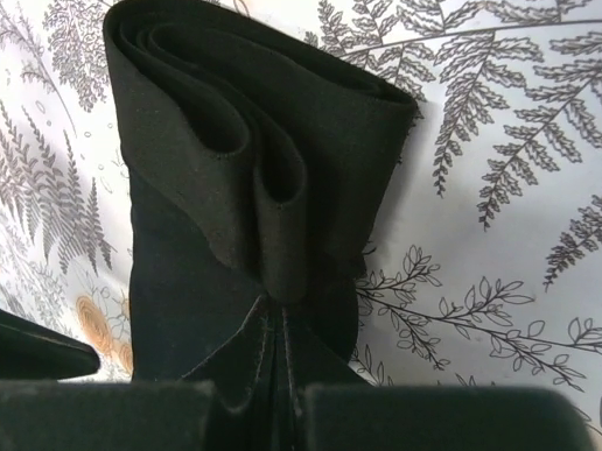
z offset the spot at <188, 249> from the spot at <112, 432>: 14 cm
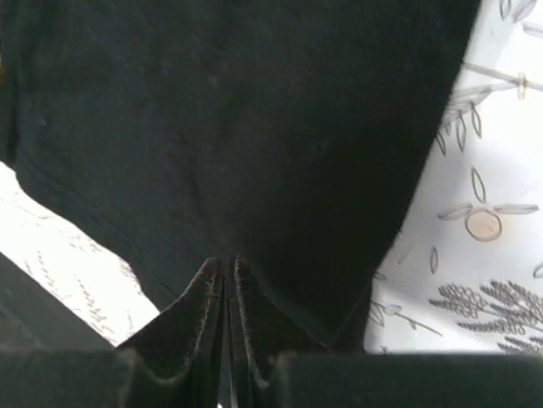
z offset the spot at <64, 20> from the spot at <370, 234>: 3 cm
